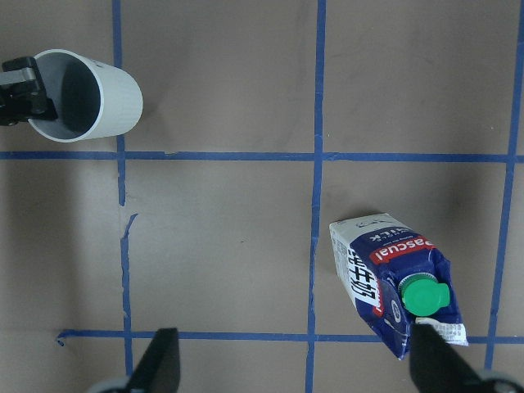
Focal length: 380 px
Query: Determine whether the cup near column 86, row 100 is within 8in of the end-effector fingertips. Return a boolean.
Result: false
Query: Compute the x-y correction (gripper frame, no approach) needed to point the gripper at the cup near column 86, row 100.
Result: left 8.5in / up 5.4in
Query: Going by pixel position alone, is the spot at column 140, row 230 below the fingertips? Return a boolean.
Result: false
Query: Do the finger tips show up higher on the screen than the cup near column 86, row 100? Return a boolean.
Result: false
